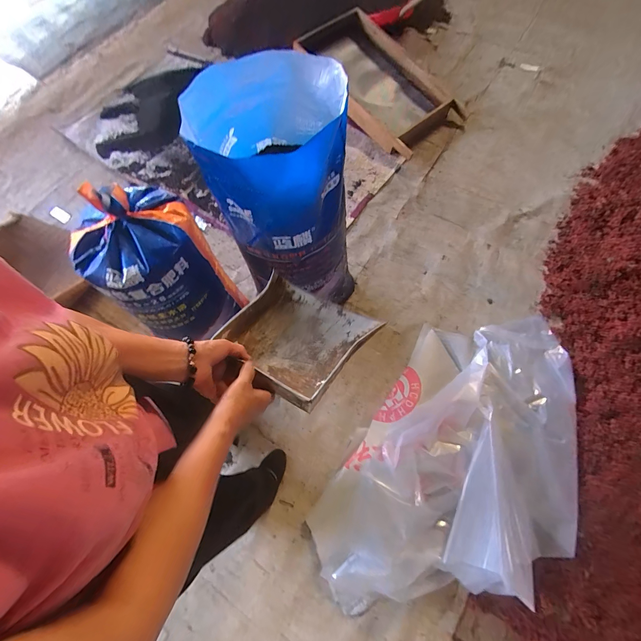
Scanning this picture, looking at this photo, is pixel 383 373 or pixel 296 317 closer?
pixel 296 317

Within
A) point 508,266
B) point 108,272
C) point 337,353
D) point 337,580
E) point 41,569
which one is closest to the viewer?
point 41,569

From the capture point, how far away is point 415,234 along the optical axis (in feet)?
4.849

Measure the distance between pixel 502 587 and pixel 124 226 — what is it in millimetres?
1396

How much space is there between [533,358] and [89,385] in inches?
54.99

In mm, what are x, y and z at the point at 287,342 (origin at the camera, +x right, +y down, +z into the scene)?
(-64, 43, 611)

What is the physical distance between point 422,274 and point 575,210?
75.3 cm

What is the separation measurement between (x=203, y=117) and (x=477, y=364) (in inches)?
44.15

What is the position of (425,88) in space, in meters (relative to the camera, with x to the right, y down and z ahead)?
(0.542, -1.195, 1.643)

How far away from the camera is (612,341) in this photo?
3.802 ft

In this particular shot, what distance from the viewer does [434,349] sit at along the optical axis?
1.255 meters

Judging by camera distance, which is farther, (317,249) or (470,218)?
(470,218)

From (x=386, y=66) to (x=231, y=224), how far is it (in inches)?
59.93

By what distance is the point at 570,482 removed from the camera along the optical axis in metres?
0.972

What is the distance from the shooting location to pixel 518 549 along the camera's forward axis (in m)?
0.928

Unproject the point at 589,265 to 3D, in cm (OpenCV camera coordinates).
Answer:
(108.6, -22.3, 128.5)

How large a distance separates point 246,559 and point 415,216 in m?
1.511

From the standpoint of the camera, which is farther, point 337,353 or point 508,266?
point 508,266

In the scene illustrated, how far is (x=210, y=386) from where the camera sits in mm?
481

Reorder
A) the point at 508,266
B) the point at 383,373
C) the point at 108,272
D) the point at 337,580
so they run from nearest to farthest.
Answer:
the point at 108,272
the point at 337,580
the point at 383,373
the point at 508,266

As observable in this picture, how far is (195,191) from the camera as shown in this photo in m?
1.598

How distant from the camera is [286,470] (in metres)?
1.120

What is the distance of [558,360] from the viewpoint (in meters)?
1.222
